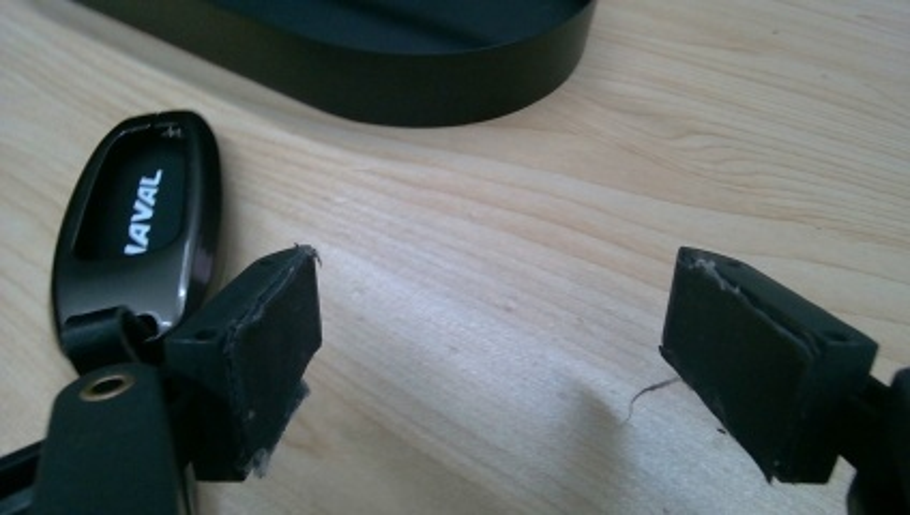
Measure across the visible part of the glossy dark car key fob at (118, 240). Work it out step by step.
Actual size ~ 3.9 cm
Edges: (59, 234), (213, 251)
Size in the image = sqrt((213 - 59)**2 + (251 - 234)**2) = 155 px
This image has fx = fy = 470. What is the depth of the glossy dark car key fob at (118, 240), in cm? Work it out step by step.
Distance from the camera = focal length * actual size / size in the image = 470 * 3.9 / 155 = 11.8 cm
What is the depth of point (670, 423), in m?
0.115
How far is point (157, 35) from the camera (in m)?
0.194
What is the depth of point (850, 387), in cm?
6.1
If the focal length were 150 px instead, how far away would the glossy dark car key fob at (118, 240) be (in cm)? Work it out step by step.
Distance from the camera = focal length * actual size / size in the image = 150 * 3.9 / 155 = 3.8 cm
